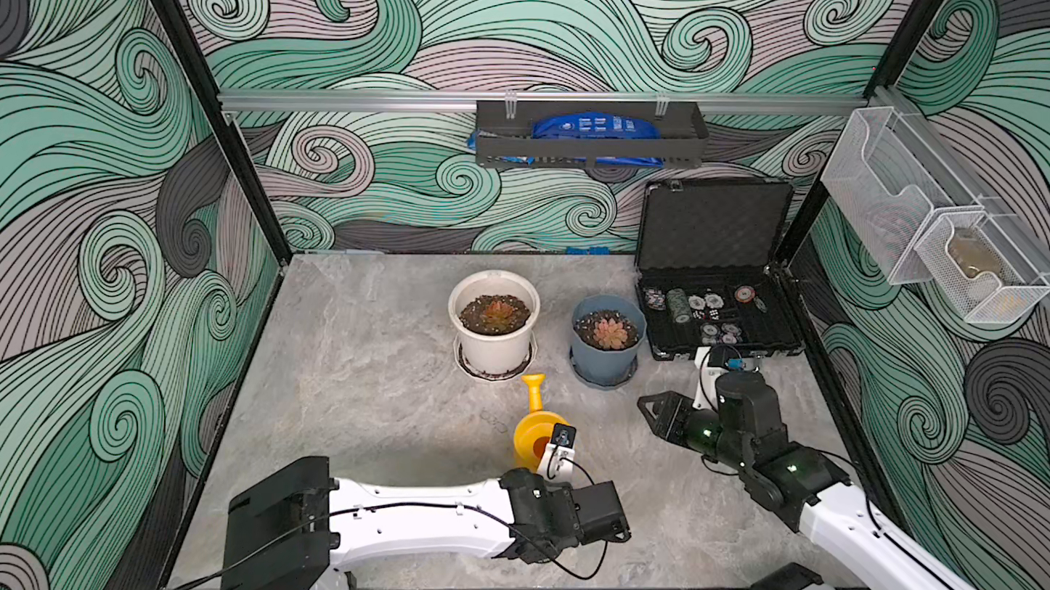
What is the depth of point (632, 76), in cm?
95.1
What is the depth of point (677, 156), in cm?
93.0
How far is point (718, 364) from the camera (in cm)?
71.9
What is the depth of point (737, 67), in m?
0.942
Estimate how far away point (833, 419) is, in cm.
97.5
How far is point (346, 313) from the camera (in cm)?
112.2
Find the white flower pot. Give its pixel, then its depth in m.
(494, 314), 0.980 m
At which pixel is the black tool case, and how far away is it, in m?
(706, 281), 1.138 m
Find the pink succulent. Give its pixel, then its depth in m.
(604, 329), 0.965 m
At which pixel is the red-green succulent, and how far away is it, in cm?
(495, 315), 98.0 cm
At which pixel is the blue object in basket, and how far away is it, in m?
(583, 125), 0.944 m
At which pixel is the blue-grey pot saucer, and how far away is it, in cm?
(632, 372), 102.1 cm
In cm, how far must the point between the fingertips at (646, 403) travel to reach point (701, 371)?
12.2
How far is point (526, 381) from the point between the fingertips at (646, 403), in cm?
19.8
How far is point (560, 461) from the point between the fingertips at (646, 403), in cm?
20.1
